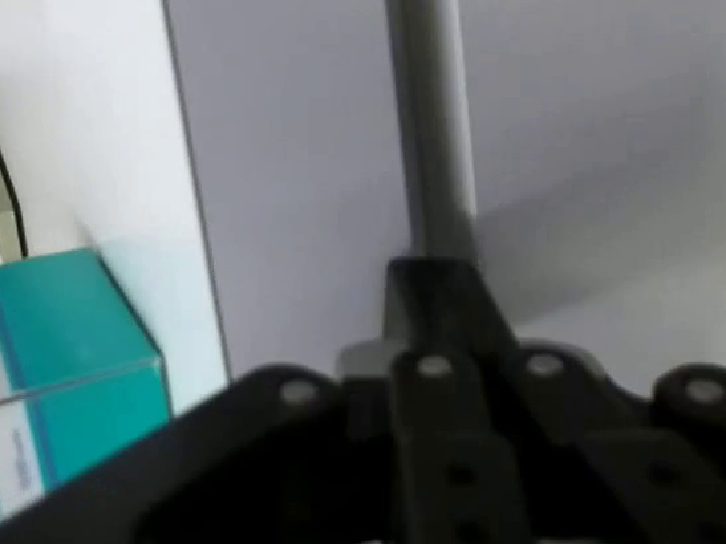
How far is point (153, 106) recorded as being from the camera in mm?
163

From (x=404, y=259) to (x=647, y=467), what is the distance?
70 mm

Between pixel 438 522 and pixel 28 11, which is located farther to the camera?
pixel 28 11

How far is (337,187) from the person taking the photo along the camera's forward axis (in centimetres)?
16.4

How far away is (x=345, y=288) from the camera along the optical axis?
0.17 m

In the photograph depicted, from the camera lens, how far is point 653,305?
188 millimetres

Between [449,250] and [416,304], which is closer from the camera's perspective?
[416,304]

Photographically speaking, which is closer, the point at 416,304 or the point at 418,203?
the point at 416,304

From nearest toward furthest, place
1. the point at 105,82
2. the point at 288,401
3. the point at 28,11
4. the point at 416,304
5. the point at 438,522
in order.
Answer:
the point at 438,522 < the point at 288,401 < the point at 416,304 < the point at 105,82 < the point at 28,11

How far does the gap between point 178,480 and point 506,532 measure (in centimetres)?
3.4

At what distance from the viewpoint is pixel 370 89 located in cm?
16.1

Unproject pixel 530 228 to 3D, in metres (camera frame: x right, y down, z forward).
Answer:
(0.029, -0.008, 0.175)

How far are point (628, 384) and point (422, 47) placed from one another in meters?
0.08

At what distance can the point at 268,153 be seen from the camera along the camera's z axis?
15.8 centimetres

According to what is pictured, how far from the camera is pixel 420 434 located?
0.350 ft

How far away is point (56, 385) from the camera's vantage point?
202 millimetres

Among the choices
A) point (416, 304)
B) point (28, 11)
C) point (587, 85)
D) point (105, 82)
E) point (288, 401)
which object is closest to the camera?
point (288, 401)

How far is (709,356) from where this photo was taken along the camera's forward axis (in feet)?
0.64

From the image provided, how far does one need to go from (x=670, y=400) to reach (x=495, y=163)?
5.7cm

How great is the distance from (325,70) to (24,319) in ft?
0.37

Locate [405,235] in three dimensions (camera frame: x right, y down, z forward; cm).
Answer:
(0.7, -0.6, 17.0)

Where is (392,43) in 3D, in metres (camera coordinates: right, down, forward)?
(0.005, -0.038, 0.160)

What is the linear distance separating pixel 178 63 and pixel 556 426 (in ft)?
0.25
